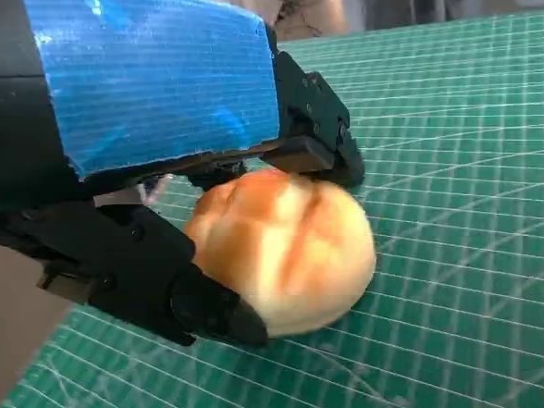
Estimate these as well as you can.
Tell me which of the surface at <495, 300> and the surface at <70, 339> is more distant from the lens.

surface at <70, 339>

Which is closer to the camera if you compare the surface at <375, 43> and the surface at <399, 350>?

surface at <399, 350>

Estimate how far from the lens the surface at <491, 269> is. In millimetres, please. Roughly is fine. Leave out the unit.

138

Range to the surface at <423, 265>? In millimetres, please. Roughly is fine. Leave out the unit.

149

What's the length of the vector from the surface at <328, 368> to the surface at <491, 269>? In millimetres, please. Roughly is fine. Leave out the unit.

73

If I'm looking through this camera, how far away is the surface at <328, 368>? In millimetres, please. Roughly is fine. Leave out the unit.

133

